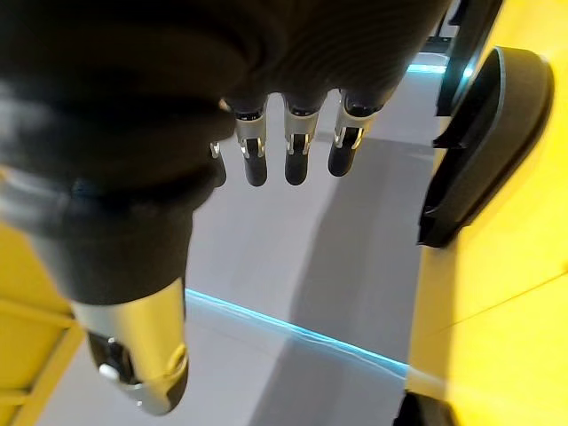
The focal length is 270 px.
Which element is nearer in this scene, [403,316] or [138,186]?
[138,186]

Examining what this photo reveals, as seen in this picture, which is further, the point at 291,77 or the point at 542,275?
the point at 542,275

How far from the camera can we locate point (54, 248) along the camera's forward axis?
0.220ft

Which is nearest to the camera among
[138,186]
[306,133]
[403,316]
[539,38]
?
[138,186]

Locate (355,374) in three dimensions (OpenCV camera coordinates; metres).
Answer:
(0.205, 0.396, 0.709)

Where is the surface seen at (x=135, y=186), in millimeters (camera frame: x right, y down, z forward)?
(-33, -9, 61)

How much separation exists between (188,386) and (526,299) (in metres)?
0.849

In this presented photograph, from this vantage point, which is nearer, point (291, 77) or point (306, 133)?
point (291, 77)

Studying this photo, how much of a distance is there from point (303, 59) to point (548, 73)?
1.082 ft

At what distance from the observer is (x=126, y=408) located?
79.4 centimetres

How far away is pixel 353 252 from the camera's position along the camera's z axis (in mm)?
877

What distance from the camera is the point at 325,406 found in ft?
2.256

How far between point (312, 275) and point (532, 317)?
0.678 metres

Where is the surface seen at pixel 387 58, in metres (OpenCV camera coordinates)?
(0.030, -0.045, 0.073)

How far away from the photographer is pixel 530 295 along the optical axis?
212mm

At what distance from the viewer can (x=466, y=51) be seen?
23.17 inches

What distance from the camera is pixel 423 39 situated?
0.238 ft

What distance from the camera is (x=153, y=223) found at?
67mm

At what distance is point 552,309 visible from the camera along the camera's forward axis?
7.19 inches

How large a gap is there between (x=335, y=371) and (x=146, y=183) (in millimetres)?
799

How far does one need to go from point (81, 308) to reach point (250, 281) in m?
0.843

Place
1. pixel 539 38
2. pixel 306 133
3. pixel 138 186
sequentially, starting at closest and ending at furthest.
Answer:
pixel 138 186, pixel 306 133, pixel 539 38

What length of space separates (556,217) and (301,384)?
69.9 cm
